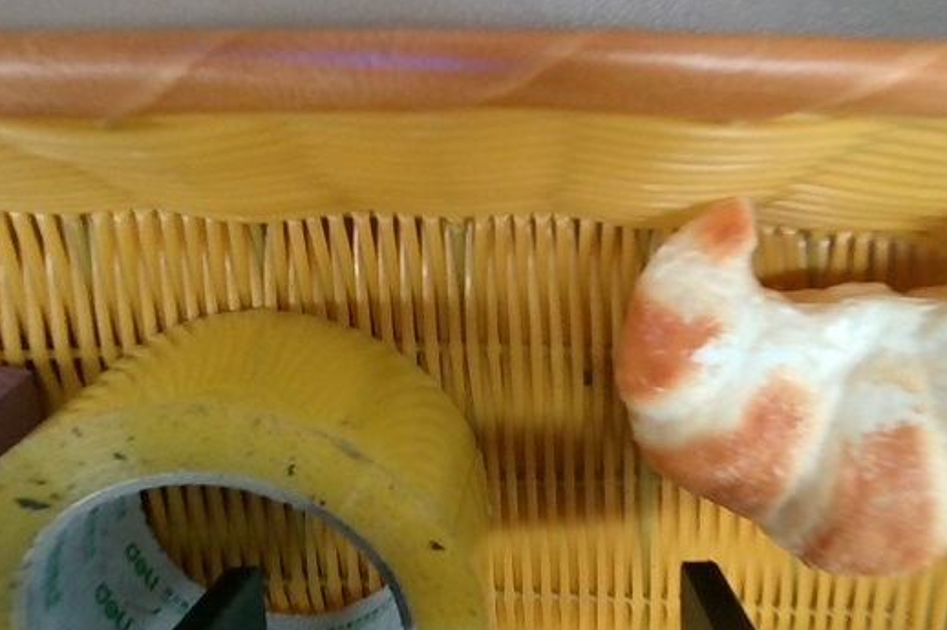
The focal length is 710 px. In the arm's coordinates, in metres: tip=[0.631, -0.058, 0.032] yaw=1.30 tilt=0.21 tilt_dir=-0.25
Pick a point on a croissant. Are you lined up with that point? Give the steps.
Croissant: pixel (847, 406)
Where the gripper would land: (474, 574)
Gap right in the picture ≈ 0.074 m
Gap up in the picture ≈ 0.048 m
Picture right, in the arm's axes = (cos(yaw), sin(yaw)) = (cos(1.30), sin(1.30)) = (0.267, 0.964)
Picture up, in the arm's axes = (-sin(yaw), cos(yaw)) = (-0.964, 0.267)
Move = gap right × picture right + gap up × picture up = 0.074 × (0.267, 0.964) + 0.048 × (-0.964, 0.267) = (-0.027, 0.084) m
Target = tip + move = (0.631, -0.058) + (-0.027, 0.084) = (0.604, 0.026) m
Distance to move = √((-0.027)² + 0.084²) = 0.088 m
Lined up (within 0.02 m)? 0.088 ≥ 0.02, so no
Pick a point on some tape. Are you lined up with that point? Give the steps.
Tape: pixel (300, 461)
Where the gripper would land: (474, 574)
Gap right in the picture ≈ -0.031 m
Gap up in the picture ≈ 0.040 m
Picture right, in the arm's axes = (cos(yaw), sin(yaw)) = (cos(1.30), sin(1.30)) = (0.267, 0.964)
Picture up, in the arm's axes = (-sin(yaw), cos(yaw)) = (-0.964, 0.267)
Move = gap right × picture right + gap up × picture up = -0.031 × (0.267, 0.964) + 0.040 × (-0.964, 0.267) = (-0.047, -0.019) m
Target = tip + move = (0.631, -0.058) + (-0.047, -0.019) = (0.584, -0.077) m
Distance to move = √((-0.047)² + (-0.019)²) = 0.051 m
Lined up (within 0.02 m)? 0.051 ≥ 0.02, so no
